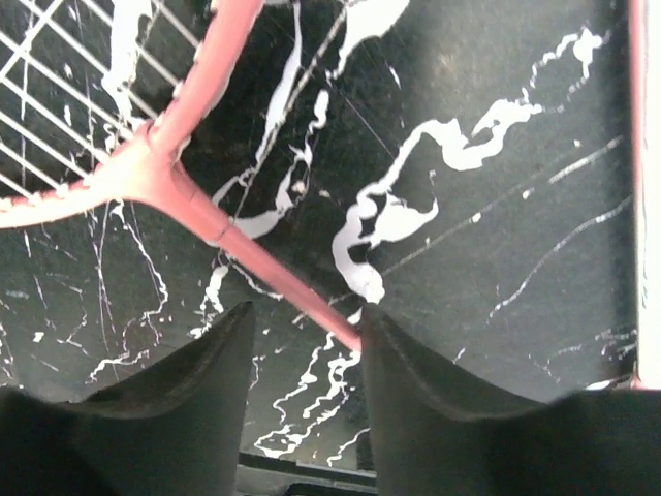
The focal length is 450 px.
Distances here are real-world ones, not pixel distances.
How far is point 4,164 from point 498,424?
133 mm

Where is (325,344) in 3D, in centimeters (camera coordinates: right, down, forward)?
(-0.2, 3.8, 17.7)

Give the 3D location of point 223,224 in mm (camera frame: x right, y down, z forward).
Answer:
(-29, -6, 118)

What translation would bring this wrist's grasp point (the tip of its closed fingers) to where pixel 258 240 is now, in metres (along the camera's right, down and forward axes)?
(-0.014, -0.024, -0.012)

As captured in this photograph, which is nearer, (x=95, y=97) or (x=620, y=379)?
(x=95, y=97)

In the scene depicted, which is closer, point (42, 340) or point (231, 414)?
point (231, 414)

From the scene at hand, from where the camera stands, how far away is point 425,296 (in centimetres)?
15.5

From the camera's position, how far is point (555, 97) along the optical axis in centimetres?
10.3

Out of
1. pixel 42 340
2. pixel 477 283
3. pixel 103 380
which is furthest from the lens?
pixel 103 380

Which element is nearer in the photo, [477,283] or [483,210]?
[483,210]

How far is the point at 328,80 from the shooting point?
0.327 ft

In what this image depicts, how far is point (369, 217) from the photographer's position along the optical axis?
0.13m

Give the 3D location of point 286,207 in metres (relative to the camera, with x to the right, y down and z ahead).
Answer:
(-0.013, -0.012, 0.127)

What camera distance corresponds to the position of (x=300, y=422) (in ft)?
0.76

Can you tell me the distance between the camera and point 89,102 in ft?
0.34

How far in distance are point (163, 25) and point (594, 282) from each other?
0.14 meters

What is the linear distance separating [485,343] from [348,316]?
0.06 meters

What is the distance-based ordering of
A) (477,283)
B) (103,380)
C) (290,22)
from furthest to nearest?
(103,380), (477,283), (290,22)

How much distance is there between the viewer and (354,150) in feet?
0.37

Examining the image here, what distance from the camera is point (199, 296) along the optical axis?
156mm

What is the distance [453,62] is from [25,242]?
0.446ft

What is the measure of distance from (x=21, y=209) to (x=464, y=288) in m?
0.14

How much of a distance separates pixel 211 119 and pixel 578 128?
8.8 cm

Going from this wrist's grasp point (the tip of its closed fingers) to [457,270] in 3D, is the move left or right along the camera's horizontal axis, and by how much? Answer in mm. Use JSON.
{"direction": "right", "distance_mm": 48}

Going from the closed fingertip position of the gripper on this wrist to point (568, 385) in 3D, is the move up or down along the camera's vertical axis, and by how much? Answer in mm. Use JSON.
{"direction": "down", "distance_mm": 39}

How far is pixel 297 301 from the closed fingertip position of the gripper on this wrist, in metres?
0.006

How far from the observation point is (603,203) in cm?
12.4
